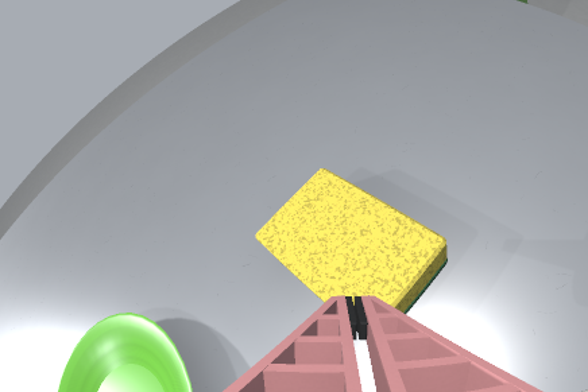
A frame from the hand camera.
Question: What's the along-axis gap between the gripper tips and pixel (573, 287)?
Answer: Approximately 43 mm

Question: What's the along-axis gap between the gripper tips and the plate at (122, 376)?
Answer: Approximately 95 mm

Question: What's the along-axis gap between the gripper tips and pixel (360, 288)?
Answer: Approximately 65 mm

Question: What's the along-axis gap between the gripper tips and pixel (580, 84)?
Answer: Approximately 142 mm

Question: What's the along-axis gap between the gripper tips and the sponge at (354, 244)?
Answer: Approximately 86 mm

